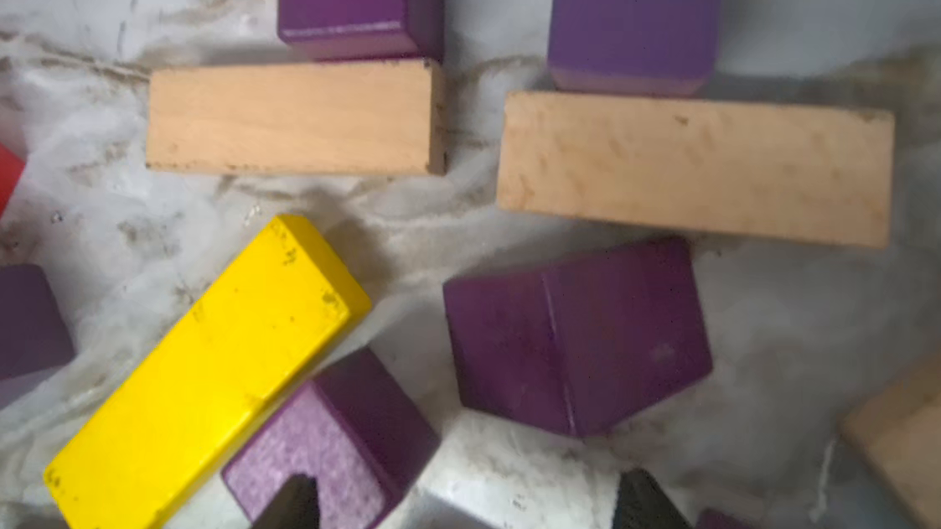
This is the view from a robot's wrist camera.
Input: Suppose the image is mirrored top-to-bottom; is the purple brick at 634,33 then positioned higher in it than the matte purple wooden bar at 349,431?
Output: No
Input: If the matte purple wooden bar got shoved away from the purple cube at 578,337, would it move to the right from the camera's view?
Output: No
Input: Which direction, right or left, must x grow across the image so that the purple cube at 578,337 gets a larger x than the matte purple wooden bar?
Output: Right
